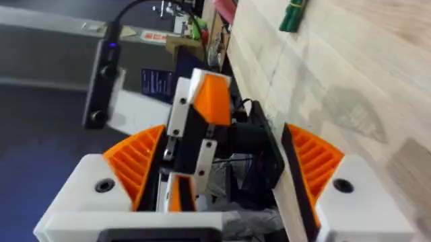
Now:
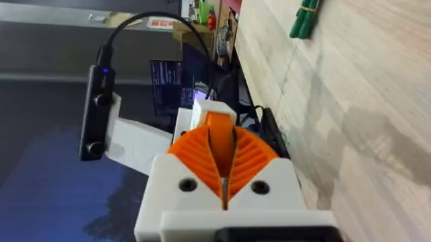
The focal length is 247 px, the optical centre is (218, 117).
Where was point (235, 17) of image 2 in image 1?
[228, 29]
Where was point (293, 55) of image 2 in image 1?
[282, 51]
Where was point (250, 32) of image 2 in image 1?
[242, 37]
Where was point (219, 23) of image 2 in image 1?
[211, 37]
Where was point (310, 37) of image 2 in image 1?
[296, 31]
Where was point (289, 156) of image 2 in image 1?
[274, 139]
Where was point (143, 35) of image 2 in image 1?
[136, 47]
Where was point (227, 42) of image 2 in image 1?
[219, 54]
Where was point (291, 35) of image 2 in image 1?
[280, 29]
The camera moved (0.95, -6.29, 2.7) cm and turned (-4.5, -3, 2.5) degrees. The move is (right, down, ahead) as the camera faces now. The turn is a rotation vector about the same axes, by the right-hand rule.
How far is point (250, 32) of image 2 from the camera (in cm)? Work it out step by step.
Same point in image 1: (242, 37)
Lens distortion: small
Corrected for the turn = (242, 37) rotated by (4.5, 3, -2.5) degrees = (252, 13)
Shift in y = 13 - 32 = -19 px
Pixels from centre = 13 - 117 = -104 px
Depth = (focal length * move down - pixels from centre * move ahead) / shift = (247 * (-6.29) - (-104) * 2.7) / (-19) = (-1553.63 - (-280.8)) / (-19) = -1272.83 / (-19) = 67.0 cm
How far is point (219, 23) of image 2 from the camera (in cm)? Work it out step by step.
Same point in image 1: (211, 37)
Lens distortion: small
Corrected for the turn = (211, 37) rotated by (4.5, 3, -2.5) degrees = (220, 15)
Shift in y = 15 - 23 = -8 px, too small to triangulate
Depth ≈ 172.5 cm
